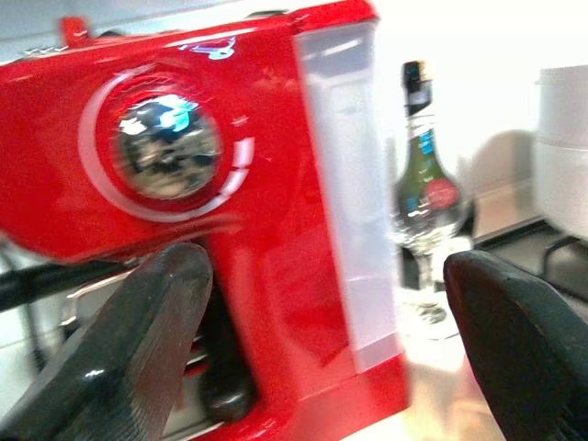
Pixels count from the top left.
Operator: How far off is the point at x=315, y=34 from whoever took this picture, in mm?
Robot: 181 mm
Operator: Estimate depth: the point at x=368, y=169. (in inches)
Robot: 8.6 in
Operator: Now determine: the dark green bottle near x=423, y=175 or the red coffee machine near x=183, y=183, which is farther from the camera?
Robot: the dark green bottle
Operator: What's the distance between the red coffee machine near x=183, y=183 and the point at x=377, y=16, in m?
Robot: 0.133 m
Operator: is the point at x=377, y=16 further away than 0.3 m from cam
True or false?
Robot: false
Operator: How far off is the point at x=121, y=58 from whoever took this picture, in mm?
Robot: 153 mm
